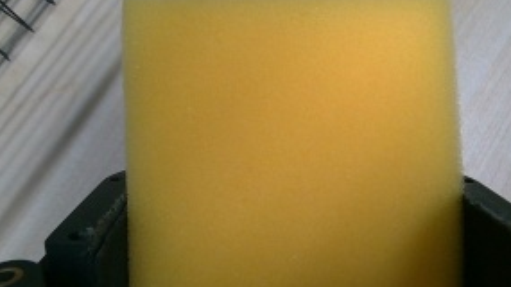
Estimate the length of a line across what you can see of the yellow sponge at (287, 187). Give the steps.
Physical size ≈ 6.8 cm
Endpoints: (129, 193), (459, 182)
Apparent size = √((459 - 129)² + (193 - 182)²) = 330 px
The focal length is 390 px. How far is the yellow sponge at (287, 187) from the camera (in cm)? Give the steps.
Depth = focal length · physical size / apparent size = 390 · 6.8 / 330 = 8.0 cm
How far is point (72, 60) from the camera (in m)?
0.15
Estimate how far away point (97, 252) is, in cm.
6.8
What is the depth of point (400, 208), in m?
0.08
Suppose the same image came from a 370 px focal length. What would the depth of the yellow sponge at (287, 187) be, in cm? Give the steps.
Depth = focal length · physical size / apparent size = 370 · 6.8 / 330 = 7.6 cm
